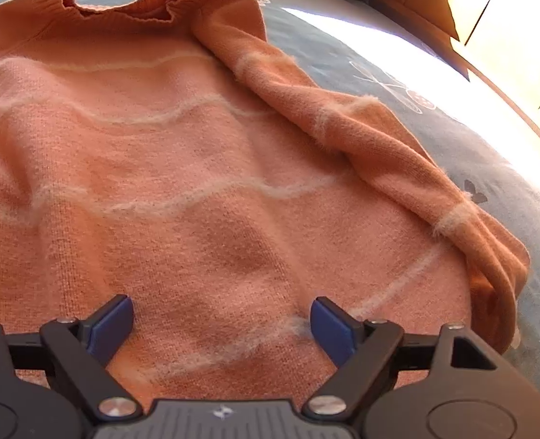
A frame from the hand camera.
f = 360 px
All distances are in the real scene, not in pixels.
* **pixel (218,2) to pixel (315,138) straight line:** 0.199 m
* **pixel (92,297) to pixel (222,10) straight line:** 0.314 m
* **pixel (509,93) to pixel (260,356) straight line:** 0.831 m
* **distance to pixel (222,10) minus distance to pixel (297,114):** 0.065 m
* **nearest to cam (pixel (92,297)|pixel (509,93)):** Pixel (92,297)
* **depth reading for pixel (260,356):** 0.153 m
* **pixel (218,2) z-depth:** 0.322 m
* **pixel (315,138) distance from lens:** 0.257 m
